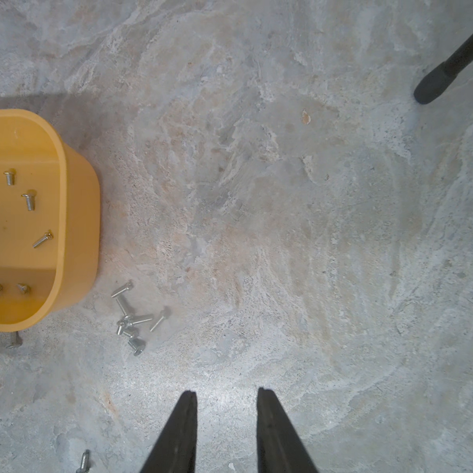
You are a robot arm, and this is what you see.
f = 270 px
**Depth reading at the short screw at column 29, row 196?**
277 millimetres.

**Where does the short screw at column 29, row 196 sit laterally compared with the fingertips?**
Left: 209 millimetres.

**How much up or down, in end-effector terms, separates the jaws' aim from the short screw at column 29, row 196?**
Up: 11 millimetres.

